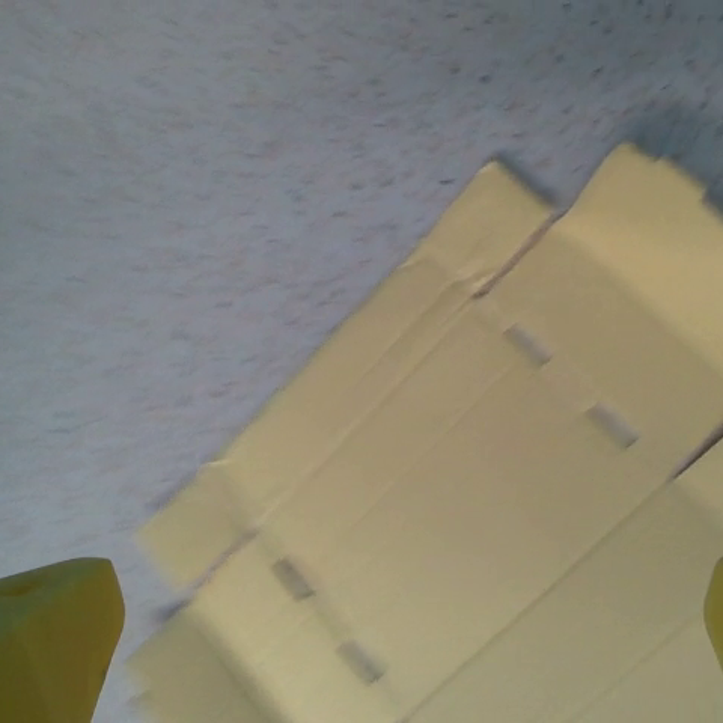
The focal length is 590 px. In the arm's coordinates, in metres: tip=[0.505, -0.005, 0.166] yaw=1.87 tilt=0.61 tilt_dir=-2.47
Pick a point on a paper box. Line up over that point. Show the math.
Paper box: at (496, 490)
Where the gripper would land: (502, 488)
Error right in the image ≈ -0.003 m
Error up in the image ≈ -0.001 m
Image right, in the arm's axes = (cos(yaw), sin(yaw)) = (cos(1.87), sin(1.87)) = (-0.295, 0.956)
Image up, in the arm's axes = (-sin(yaw), cos(yaw)) = (-0.956, -0.295)
Move = error right · image right + error up · image up = -0.003 · (-0.295, 0.956) + (-0.001) · (-0.956, -0.295) = (0.002, -0.003) m
Target = tip + move = (0.505, -0.005) + (0.002, -0.003) = (0.507, -0.008) m
Length of the move = √(0.002² + (-0.003)²) = 0.004 m
Already lined up (within 0.02 m)? 0.004 < 0.02, so yes
